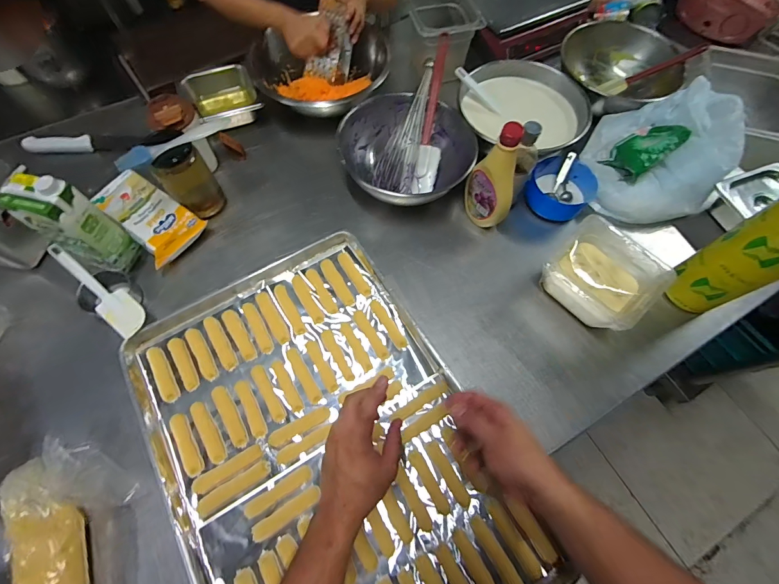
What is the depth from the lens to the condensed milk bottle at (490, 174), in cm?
67.4
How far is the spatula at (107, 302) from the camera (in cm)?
63.8
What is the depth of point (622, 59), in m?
0.829
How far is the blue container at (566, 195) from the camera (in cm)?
76.4
